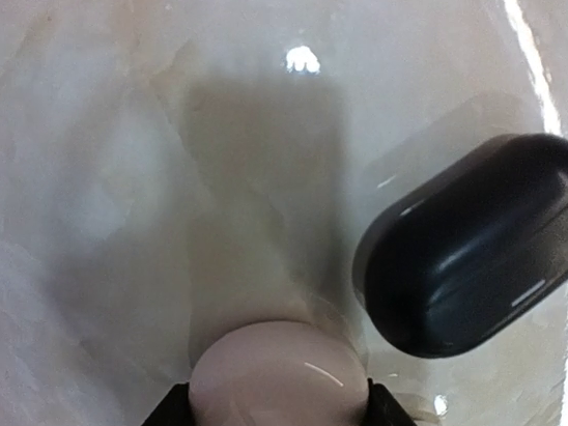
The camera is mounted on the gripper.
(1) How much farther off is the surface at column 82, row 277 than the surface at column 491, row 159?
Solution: about 2.2 centimetres
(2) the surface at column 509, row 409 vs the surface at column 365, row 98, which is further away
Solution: the surface at column 509, row 409
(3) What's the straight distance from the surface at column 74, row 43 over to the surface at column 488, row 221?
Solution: about 10.2 centimetres
